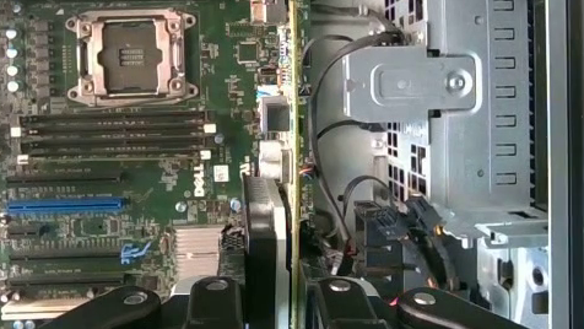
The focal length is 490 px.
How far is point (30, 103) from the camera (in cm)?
38.2
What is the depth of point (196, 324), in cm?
8.7
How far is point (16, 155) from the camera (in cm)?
38.3
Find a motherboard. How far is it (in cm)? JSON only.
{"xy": [117, 91], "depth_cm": 38.2}
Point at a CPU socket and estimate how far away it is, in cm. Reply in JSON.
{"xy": [130, 49], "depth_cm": 38.2}
